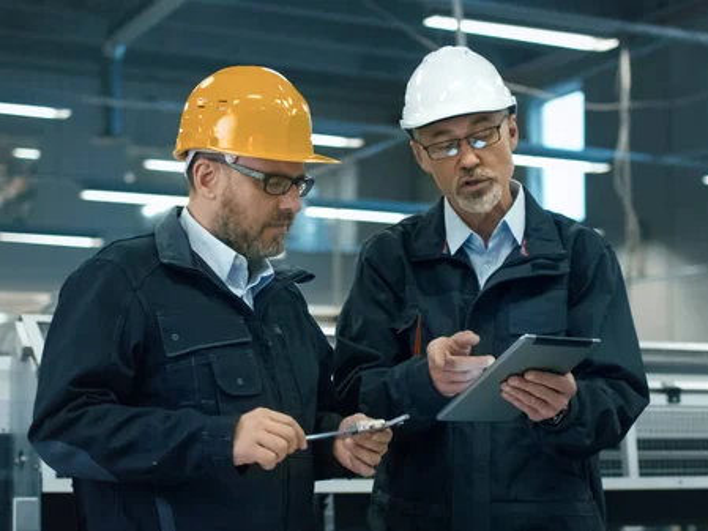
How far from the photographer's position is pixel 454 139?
209 cm

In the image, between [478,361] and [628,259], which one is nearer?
[478,361]

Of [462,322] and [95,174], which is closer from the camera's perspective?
[462,322]

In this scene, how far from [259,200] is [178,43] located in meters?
8.86

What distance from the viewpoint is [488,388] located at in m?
1.70

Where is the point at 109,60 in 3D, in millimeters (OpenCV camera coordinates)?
(-2074, -1741, 10091)

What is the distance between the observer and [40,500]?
226cm

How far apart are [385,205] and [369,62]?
5.87 feet

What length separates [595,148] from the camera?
1154 cm

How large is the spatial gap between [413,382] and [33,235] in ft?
25.9

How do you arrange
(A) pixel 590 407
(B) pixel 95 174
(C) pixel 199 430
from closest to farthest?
(C) pixel 199 430, (A) pixel 590 407, (B) pixel 95 174

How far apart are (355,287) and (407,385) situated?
0.90ft

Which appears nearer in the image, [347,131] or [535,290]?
[535,290]

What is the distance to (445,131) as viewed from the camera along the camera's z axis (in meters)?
2.10

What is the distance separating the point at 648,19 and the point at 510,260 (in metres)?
9.84

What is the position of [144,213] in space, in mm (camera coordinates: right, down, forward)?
(-1782, -443, 10096)

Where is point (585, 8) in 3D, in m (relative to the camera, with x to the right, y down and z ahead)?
(2.10, -2.33, 10.62)

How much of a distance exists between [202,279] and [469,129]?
627mm

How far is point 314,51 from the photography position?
11013mm

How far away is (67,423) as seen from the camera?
155 cm

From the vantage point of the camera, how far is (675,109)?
11.5m

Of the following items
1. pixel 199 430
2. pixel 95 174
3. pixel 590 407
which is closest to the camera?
pixel 199 430

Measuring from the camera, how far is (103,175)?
1023 cm
